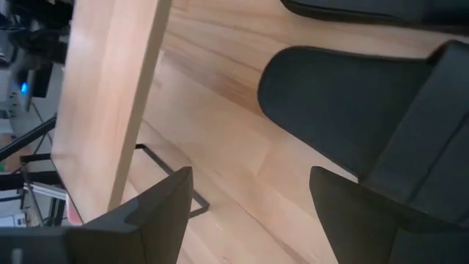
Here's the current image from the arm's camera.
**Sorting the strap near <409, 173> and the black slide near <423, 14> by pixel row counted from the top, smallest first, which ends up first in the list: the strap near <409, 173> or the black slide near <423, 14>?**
the black slide

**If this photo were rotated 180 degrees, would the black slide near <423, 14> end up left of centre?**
yes

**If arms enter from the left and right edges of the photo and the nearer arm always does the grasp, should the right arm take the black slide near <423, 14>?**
yes

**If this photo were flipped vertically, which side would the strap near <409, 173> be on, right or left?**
right

